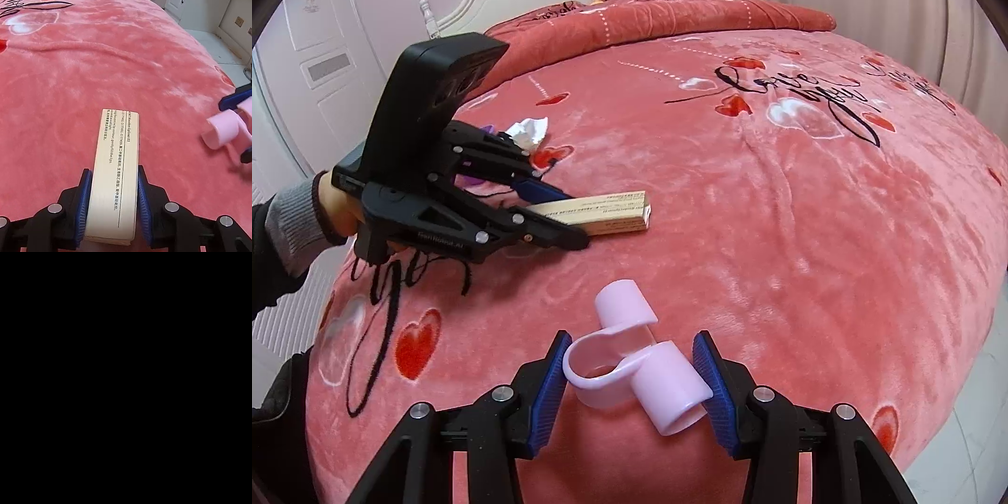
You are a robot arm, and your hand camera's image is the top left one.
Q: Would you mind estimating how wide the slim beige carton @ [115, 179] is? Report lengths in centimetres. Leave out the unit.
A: 2.6
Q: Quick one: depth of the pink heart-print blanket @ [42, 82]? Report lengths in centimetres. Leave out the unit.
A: 16.7
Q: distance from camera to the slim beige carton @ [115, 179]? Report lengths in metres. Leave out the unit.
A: 0.103
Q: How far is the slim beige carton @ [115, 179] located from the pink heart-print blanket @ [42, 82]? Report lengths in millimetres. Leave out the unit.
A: 123
